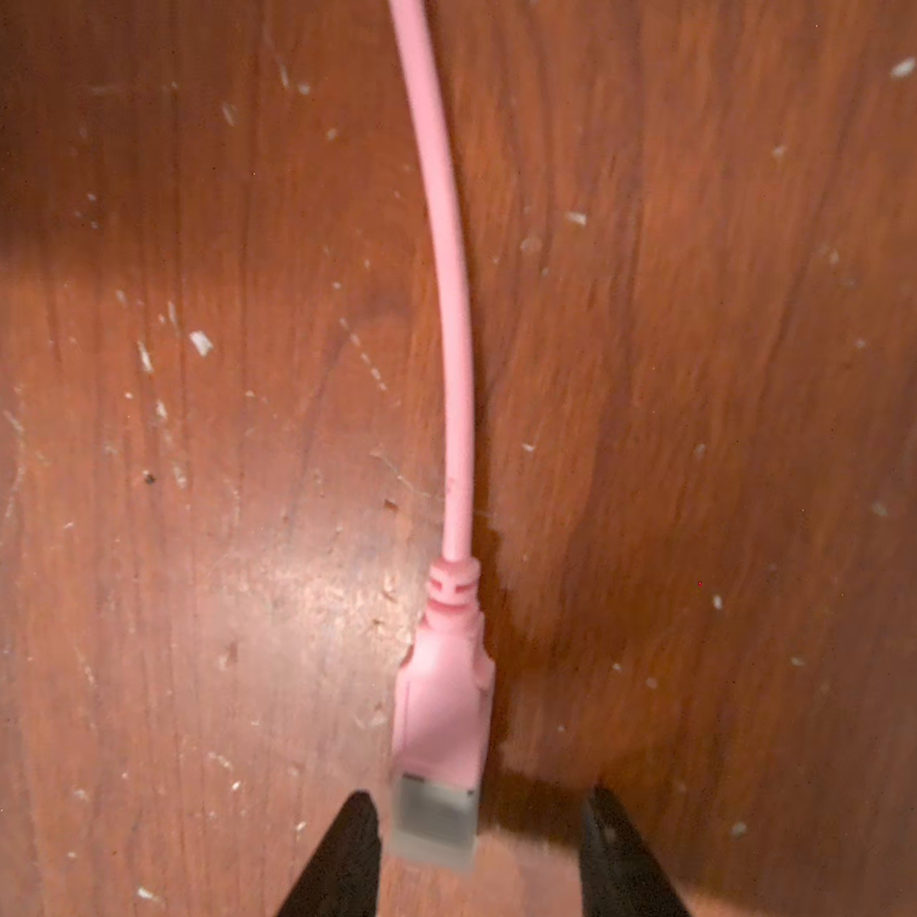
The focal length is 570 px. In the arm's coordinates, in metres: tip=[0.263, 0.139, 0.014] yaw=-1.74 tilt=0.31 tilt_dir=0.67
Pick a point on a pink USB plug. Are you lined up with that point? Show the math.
Pink USB plug: pixel (447, 673)
Where the gripper would land: (475, 809)
Error right in the image ≈ -0.004 m
Error up in the image ≈ 0.025 m
Image right, in the arm's axes = (cos(yaw), sin(yaw)) = (cos(-1.74), sin(-1.74)) = (-0.168, -0.986)
Image up, in the arm's axes = (-sin(yaw), cos(yaw)) = (0.986, -0.168)
Move = error right × image right + error up × image up = -0.004 × (-0.168, -0.986) + 0.025 × (0.986, -0.168) = (0.025, 0.000) m
Target = tip + move = (0.263, 0.139) + (0.025, 0.000) = (0.288, 0.139) m
Distance to move = √(0.025² + 0.000²) = 0.025 m
Lined up (within 0.02 m)? 0.025 ≥ 0.02, so no
